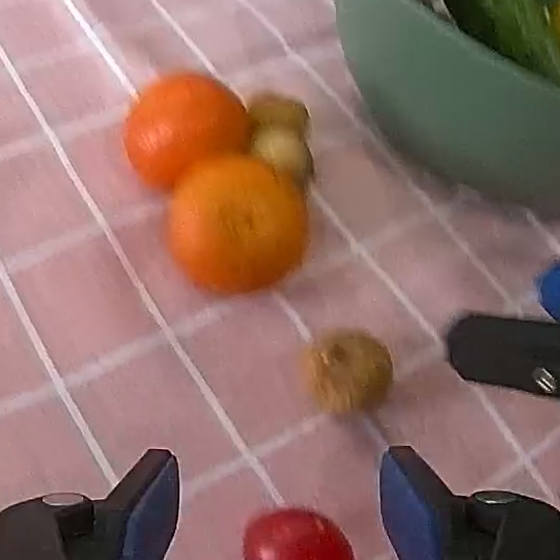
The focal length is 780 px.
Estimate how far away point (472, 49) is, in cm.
22.3
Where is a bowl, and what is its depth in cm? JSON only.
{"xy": [462, 111], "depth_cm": 24.8}
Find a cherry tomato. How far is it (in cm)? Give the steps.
Position in the image: (295, 551)
Opposite edges: (243, 556), (353, 556)
Apparent size = 353 - 243 = 110 px
Actual size ~ 2.9 cm
Depth = focal length * actual size / apparent size = 780 * 2.9 / 110 = 20.6 cm
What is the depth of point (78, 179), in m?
0.27
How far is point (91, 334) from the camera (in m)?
0.24
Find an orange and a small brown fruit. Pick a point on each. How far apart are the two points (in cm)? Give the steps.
Orange: at (236, 228), depth ~ 23.0 cm
Small brown fruit: at (346, 364), depth ~ 22.3 cm
Offset across the image ~ 5.1 cm
Depth offset = 23.0 - 22.3 = 0.7 cm
Distance = sqrt(offset across the image**2 + depth offset**2) = sqrt(5.1**2 + 0.7**2) = 5.1 cm
